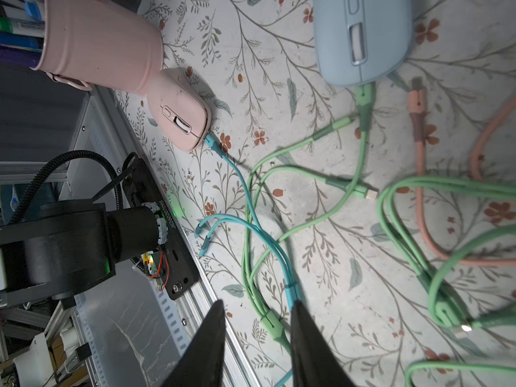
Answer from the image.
To grab the pink mouse, do I steer left or right?
left
What forward advance puts the fingertips level with the pink mouse (inches)? Number only.
7.1
left/right distance from the fingertips to the pink pen cup
Answer in inches.
6.8 left
how far up or down should you move the gripper, in its own frame, to line up on the pink pen cup (inches)?
4.4 up
